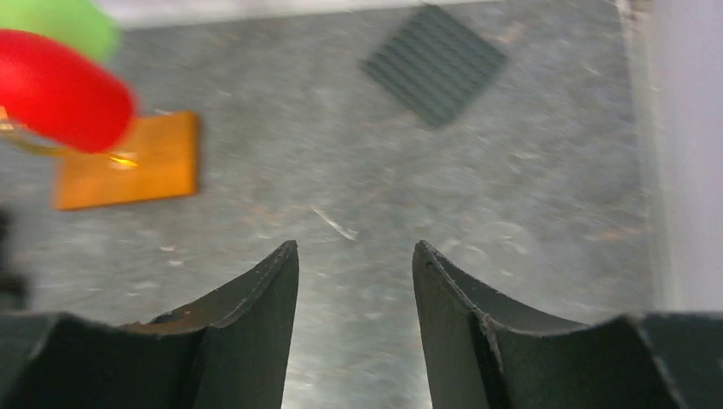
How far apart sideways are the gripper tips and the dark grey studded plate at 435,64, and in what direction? 9.9 cm to the right
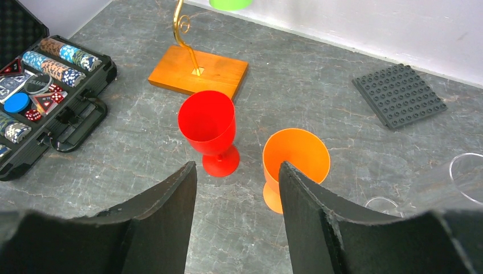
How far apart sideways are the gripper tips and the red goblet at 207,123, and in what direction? 5.3 cm to the left
